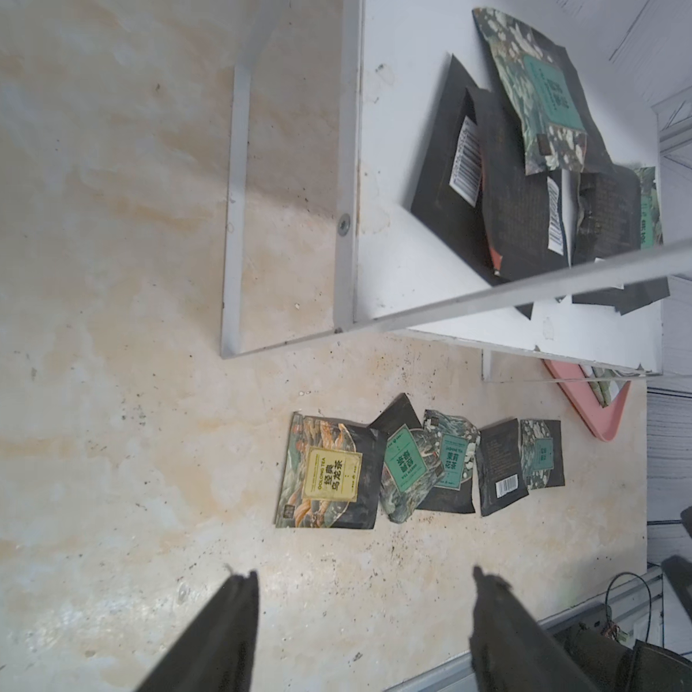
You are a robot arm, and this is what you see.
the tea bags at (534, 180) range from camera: 7.4 in
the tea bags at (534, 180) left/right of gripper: right
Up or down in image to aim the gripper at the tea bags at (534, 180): up
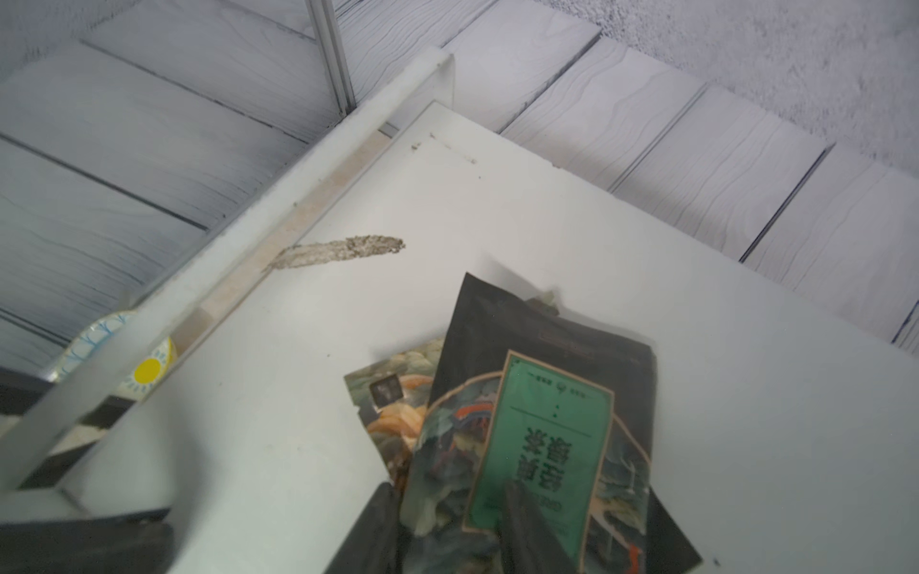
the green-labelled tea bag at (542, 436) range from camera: 3.7 in
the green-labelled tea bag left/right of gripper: right
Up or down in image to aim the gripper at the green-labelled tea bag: up
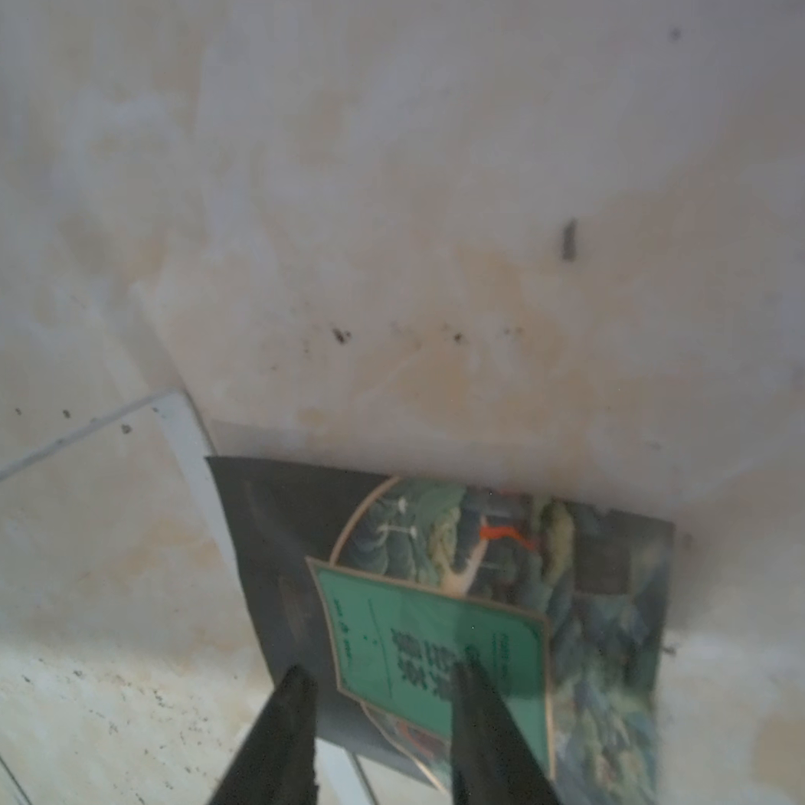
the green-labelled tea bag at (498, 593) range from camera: 3.8 in
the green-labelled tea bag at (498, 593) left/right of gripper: right
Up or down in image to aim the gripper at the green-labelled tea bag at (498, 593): up
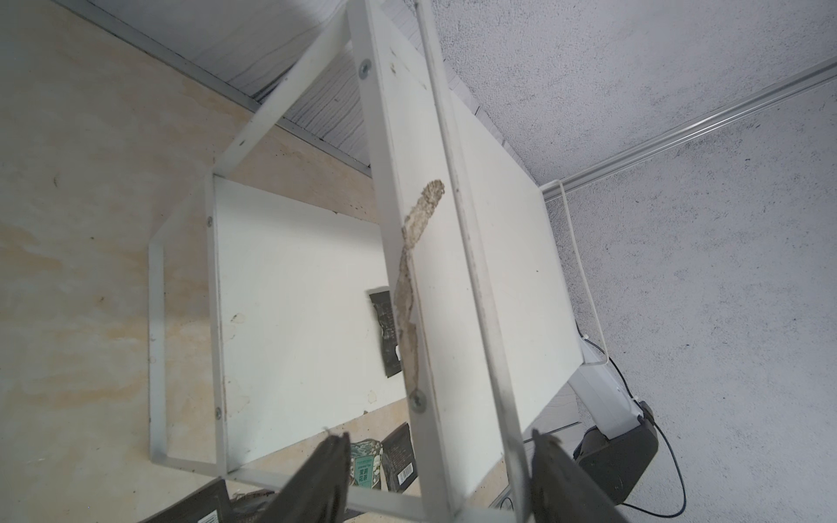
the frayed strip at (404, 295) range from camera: 4.1 in
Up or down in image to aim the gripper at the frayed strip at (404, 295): up
